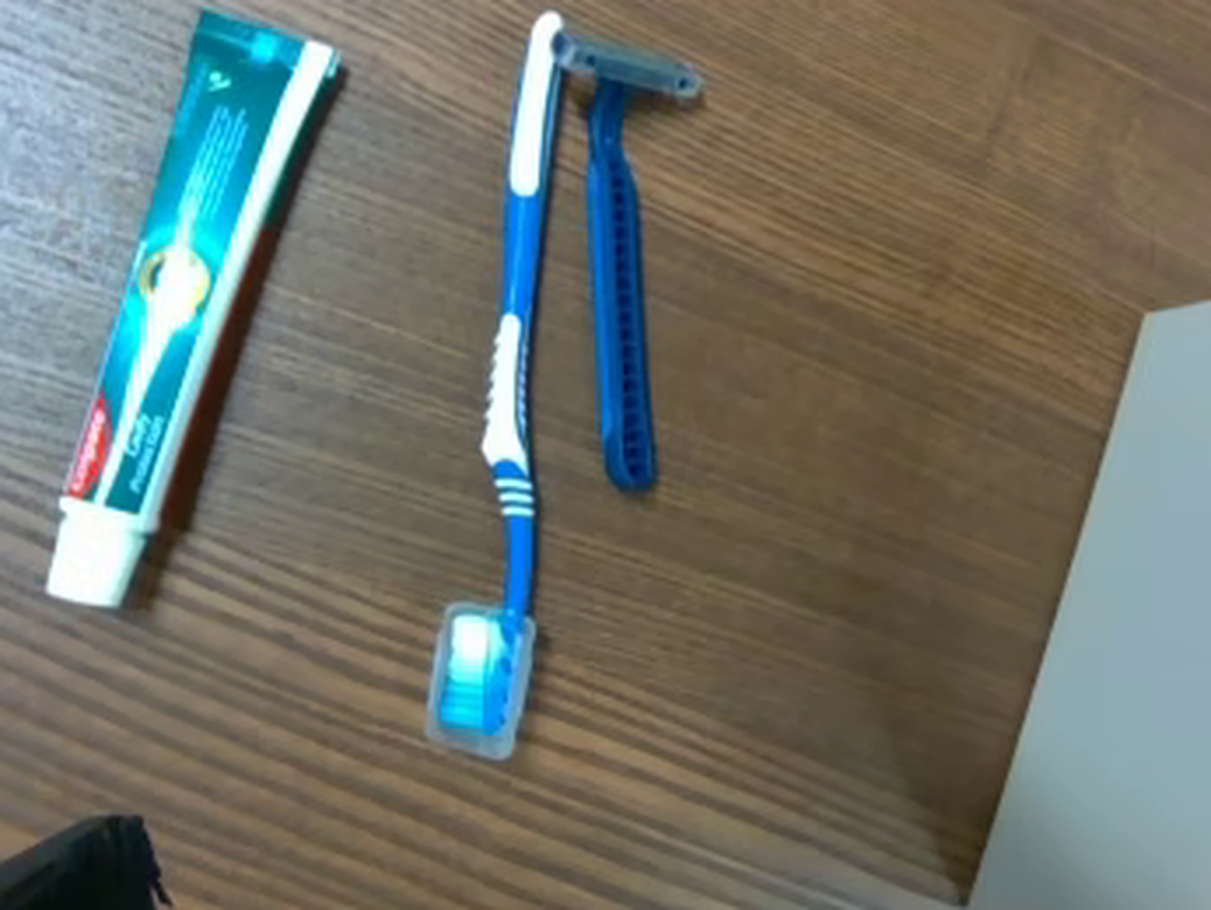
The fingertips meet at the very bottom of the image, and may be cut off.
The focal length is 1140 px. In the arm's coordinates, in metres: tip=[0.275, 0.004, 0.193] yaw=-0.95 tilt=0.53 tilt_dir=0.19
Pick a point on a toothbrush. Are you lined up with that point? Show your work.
Toothbrush: at (484, 645)
Spot straight below the gripper: (518, 622)
Offset right in the image ≈ -0.008 m
Offset up in the image ≈ -0.006 m
Image right, in the arm's axes = (cos(yaw), sin(yaw)) = (cos(-0.95), sin(-0.95)) = (0.582, -0.813)
Image up, in the arm's axes = (-sin(yaw), cos(yaw)) = (0.813, 0.582)
Move = offset right × image right + offset up × image up = -0.008 × (0.582, -0.813) + (-0.006) × (0.813, 0.582) = (-0.010, 0.003) m
Goal = tip + move = (0.275, 0.004) + (-0.010, 0.003) = (0.265, 0.007) m
Distance to move = √((-0.010)² + 0.003²) = 0.010 m
Lined up (within 0.02 m)? 0.010 < 0.02, so yes
